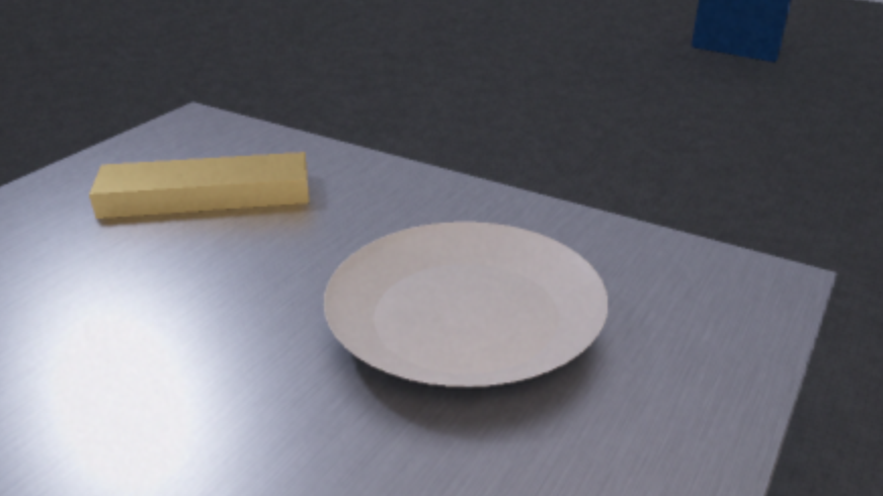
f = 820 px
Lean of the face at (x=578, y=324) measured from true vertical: 62°
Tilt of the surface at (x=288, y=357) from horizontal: 0°
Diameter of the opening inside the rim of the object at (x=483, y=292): 27.6 cm
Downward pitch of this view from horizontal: 32°
